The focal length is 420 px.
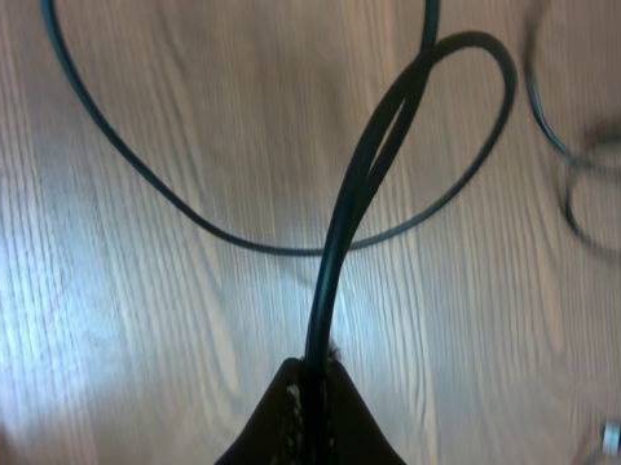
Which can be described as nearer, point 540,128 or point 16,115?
point 16,115

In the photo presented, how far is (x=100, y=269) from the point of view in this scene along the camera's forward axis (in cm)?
32.9

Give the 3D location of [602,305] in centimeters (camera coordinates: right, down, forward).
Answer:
(26.1, 6.5, 36.8)

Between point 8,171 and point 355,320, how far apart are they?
0.29 m

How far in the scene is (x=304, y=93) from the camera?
12.99 inches

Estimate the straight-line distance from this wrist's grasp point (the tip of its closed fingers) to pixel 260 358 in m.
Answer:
0.26

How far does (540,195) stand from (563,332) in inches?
4.91

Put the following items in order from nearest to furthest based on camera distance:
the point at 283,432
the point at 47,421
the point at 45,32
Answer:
the point at 283,432
the point at 45,32
the point at 47,421

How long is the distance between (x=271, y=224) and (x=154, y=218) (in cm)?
9.0

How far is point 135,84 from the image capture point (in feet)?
1.05

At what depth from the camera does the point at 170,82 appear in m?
0.32

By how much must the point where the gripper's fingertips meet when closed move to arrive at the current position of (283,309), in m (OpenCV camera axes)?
(-0.022, 0.029, 0.248)

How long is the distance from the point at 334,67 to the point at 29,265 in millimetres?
281

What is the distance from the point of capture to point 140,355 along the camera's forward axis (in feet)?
1.11

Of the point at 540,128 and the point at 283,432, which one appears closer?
the point at 283,432

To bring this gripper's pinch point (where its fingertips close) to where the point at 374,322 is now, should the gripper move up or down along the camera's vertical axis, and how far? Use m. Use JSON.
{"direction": "down", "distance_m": 0.041}

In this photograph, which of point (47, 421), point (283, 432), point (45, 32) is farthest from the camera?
point (47, 421)

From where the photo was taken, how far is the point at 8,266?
1.059ft

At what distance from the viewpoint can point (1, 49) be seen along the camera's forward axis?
0.31 metres

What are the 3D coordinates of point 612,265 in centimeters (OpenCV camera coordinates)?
(26.9, 2.9, 36.6)

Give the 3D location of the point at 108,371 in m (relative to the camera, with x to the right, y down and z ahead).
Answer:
(-0.161, 0.111, 0.336)

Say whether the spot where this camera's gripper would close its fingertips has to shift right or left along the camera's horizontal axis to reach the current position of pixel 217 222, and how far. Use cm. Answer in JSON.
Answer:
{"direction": "left", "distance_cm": 7.4}

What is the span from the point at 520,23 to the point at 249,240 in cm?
28.5

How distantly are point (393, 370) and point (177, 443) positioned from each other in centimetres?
18.9

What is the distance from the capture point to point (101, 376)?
33.6 centimetres

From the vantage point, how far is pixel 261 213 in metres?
0.34
